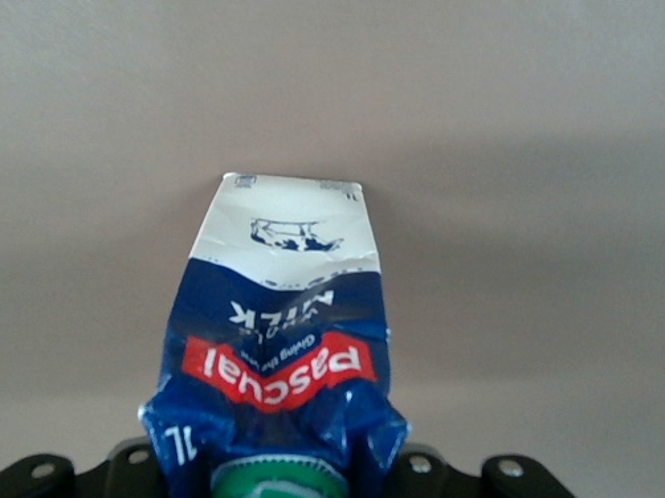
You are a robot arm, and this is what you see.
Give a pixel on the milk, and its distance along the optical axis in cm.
(277, 350), 15 cm
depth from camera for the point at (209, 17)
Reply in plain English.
The range from the camera to the point at (209, 17) is 25 cm.
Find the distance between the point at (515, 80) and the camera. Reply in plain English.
The camera is separated from the point at (515, 80) by 27 cm.
